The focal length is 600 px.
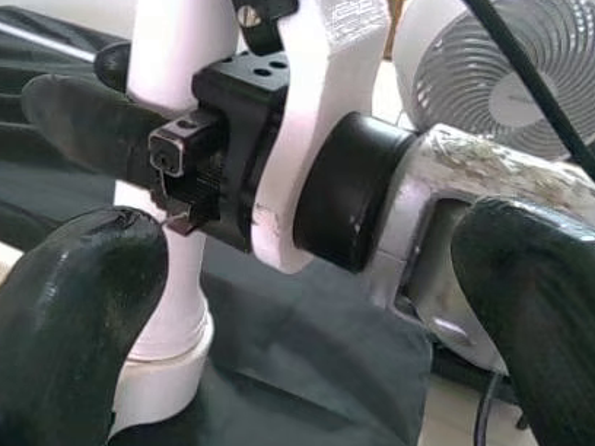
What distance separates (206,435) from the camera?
1.068 ft

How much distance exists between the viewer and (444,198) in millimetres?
152

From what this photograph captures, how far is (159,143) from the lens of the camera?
159 mm

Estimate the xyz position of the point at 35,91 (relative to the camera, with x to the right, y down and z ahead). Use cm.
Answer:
(-9.6, -4.8, 21.0)

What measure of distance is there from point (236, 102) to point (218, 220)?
36 millimetres

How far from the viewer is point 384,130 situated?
0.542 feet

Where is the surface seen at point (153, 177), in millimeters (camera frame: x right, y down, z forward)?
(-43, -14, 174)

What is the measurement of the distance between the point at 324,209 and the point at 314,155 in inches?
0.59

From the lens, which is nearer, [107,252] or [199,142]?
[107,252]

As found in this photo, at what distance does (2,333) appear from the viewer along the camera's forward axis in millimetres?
61

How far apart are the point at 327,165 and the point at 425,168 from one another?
26 mm

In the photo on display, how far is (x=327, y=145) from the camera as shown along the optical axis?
0.16 m

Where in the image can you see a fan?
(471, 67)

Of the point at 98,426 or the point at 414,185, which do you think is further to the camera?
the point at 414,185

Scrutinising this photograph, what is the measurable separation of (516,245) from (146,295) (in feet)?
0.18

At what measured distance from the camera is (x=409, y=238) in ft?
0.52

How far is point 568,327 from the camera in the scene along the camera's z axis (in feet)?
0.24
